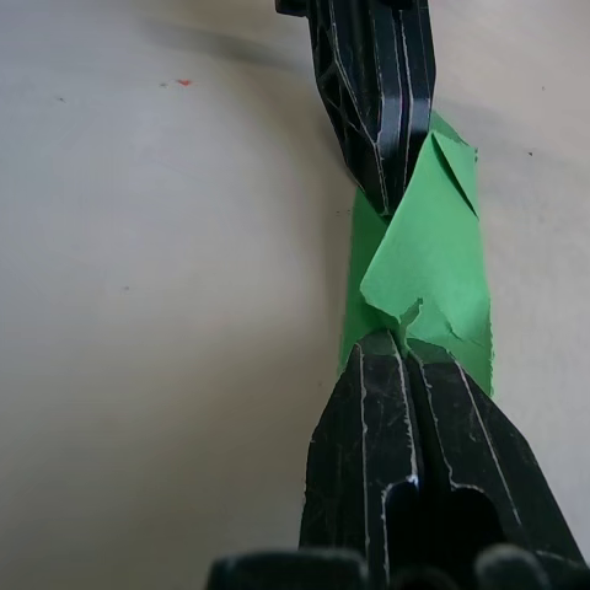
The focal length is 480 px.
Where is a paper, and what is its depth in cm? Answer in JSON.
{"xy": [418, 283], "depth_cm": 11.0}
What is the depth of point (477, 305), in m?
0.119
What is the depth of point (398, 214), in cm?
12.0
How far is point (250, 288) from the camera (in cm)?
11.4
